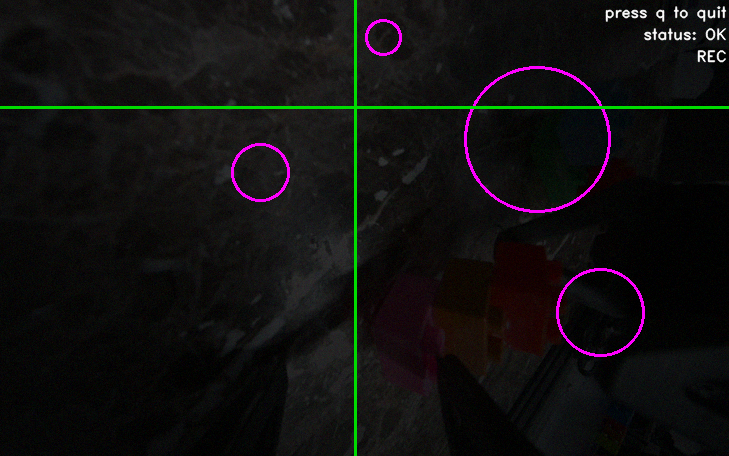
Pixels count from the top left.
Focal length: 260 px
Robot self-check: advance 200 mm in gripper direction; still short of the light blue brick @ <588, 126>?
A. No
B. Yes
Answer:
A
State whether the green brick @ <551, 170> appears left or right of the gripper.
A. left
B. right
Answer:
B
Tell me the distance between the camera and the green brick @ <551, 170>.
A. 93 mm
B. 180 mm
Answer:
B
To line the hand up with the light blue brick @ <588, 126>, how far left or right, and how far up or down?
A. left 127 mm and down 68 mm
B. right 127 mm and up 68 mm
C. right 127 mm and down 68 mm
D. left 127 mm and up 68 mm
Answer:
B
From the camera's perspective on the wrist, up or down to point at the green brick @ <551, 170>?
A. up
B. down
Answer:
A
